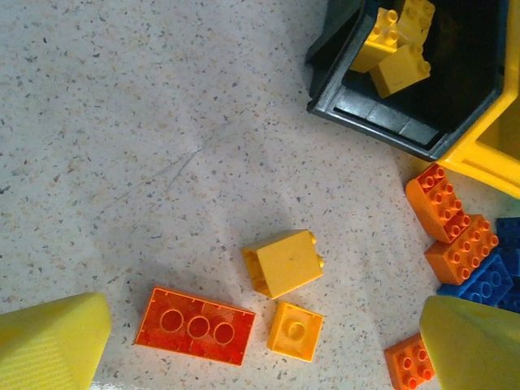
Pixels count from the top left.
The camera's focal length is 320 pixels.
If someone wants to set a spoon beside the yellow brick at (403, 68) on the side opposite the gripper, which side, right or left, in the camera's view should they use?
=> Right.
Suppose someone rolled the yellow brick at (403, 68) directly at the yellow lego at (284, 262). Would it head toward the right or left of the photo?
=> Left.
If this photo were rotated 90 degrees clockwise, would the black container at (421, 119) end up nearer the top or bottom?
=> Bottom.
